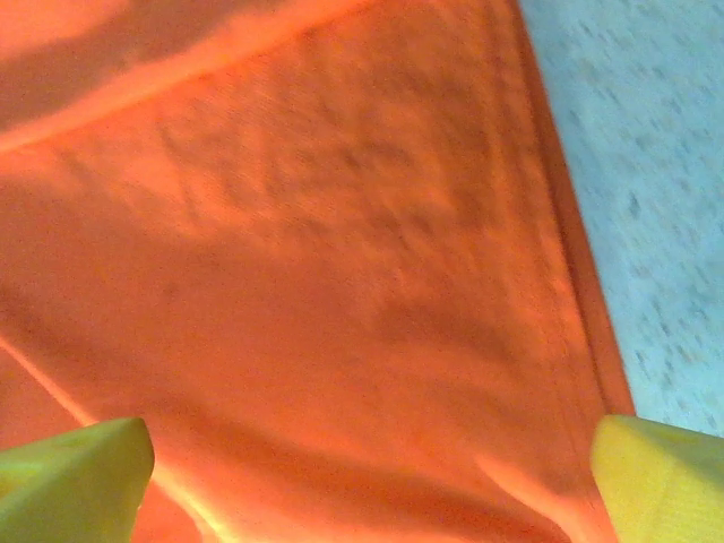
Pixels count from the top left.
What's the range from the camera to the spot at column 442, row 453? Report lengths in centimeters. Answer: ~18.6 centimeters
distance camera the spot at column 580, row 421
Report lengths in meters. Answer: ~0.172 meters
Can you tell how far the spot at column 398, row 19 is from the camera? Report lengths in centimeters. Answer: ~18.6 centimeters
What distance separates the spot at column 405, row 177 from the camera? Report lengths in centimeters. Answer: ~18.8 centimeters
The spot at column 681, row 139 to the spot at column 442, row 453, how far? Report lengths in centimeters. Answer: ~15.3 centimeters
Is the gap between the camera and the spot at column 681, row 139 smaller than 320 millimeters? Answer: yes
